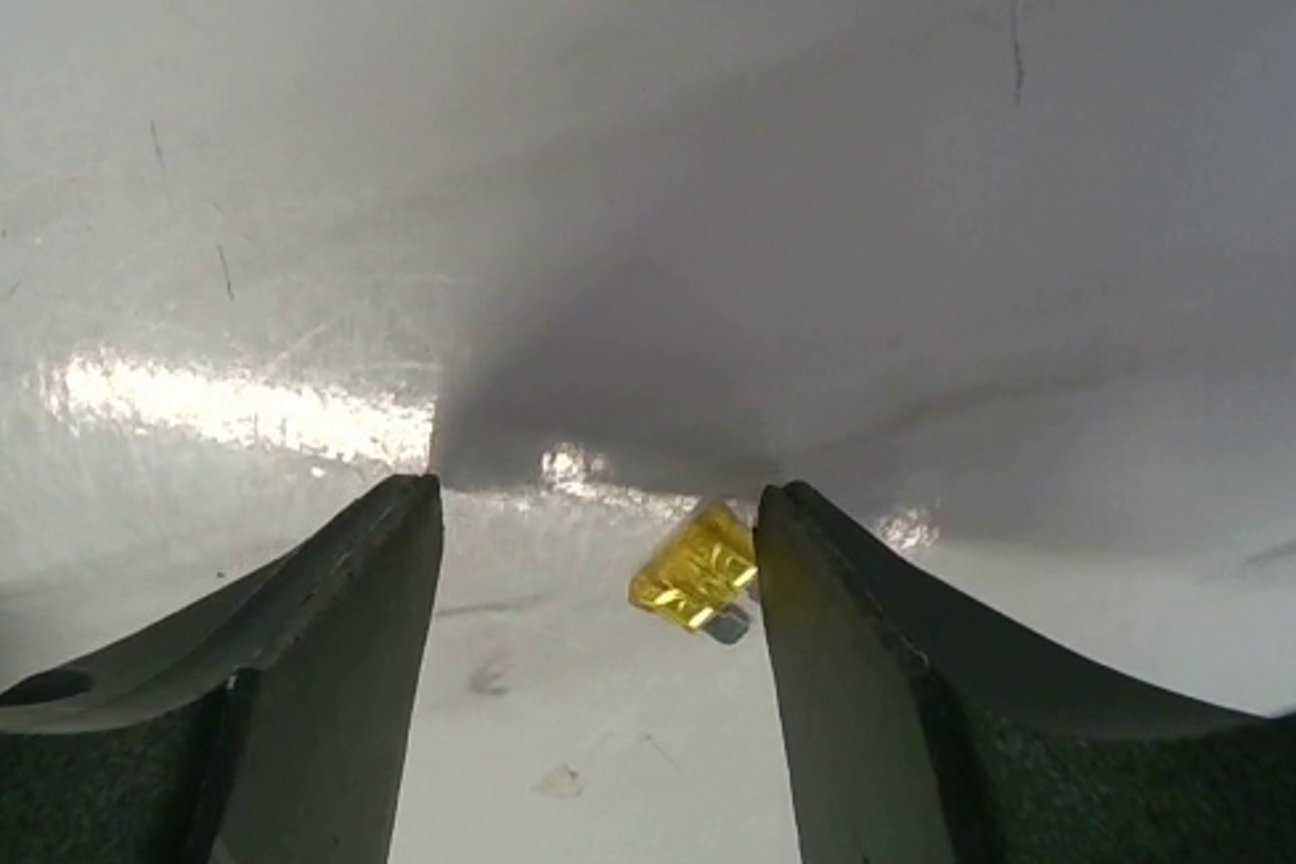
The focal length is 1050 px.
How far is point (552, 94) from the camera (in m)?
0.132
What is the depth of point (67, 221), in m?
0.146
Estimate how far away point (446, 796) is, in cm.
18.0
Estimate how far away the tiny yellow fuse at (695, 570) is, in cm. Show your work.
Physical size: about 1.9 cm
Opposite edges: (666, 541), (749, 624)
Size in pixels = sqrt((749 - 666)^2 + (624 - 541)^2) = 117 px
Depth = focal length * physical size / size in pixels = 1050 * 1.9 / 117 = 17.1 cm
